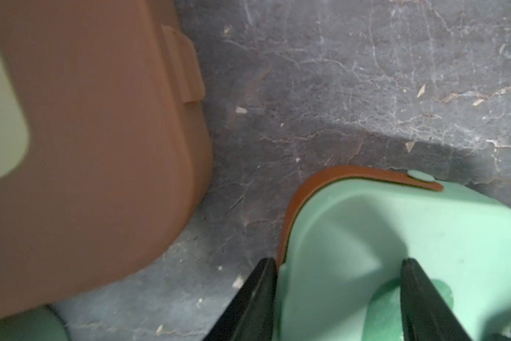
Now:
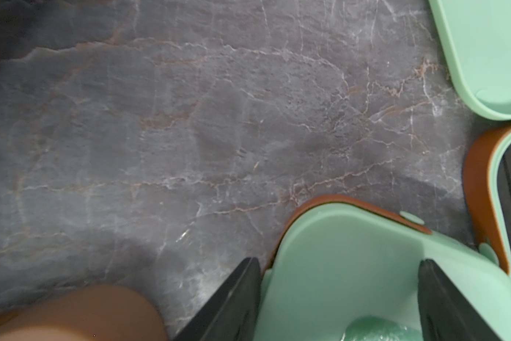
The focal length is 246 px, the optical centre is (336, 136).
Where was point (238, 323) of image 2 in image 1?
on the gripper
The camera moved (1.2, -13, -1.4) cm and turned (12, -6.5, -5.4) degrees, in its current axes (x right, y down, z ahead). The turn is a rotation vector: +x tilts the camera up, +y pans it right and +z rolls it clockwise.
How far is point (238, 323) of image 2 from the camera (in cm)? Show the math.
Same point in image 1: it moves with the camera, so can't triangulate
Depth by eye: about 7.9 cm
